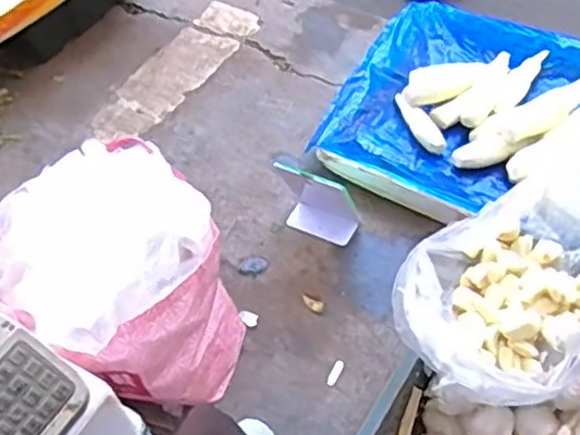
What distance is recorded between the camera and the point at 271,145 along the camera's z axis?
50.70 inches

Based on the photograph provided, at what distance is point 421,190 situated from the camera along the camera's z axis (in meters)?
1.134

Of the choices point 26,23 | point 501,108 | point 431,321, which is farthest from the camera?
point 26,23

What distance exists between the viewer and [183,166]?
1271 mm

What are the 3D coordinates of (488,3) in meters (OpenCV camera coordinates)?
(0.696, -0.752, 2.488)

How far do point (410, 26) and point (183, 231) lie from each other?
0.711 meters

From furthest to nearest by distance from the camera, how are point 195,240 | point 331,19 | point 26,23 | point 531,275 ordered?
point 331,19 > point 26,23 > point 195,240 > point 531,275

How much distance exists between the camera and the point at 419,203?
1.132 metres

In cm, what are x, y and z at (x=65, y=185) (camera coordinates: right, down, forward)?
(-27.5, -3.9, 89.3)

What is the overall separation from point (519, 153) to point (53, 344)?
757mm

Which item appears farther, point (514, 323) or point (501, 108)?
point (501, 108)

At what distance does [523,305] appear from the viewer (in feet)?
2.287

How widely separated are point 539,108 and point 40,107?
0.926 metres

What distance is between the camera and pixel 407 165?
117.9cm

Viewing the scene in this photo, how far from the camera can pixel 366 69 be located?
129.3 cm

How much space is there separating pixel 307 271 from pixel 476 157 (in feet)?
1.103

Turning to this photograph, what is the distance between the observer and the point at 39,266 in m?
0.844

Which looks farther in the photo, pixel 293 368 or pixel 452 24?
pixel 452 24

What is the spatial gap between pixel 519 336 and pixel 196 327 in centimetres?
40.7

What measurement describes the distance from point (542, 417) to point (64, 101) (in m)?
1.069

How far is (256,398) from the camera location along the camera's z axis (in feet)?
3.201

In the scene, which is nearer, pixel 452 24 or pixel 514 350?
pixel 514 350

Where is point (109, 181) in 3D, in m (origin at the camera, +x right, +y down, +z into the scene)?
(-0.223, -0.045, 0.897)
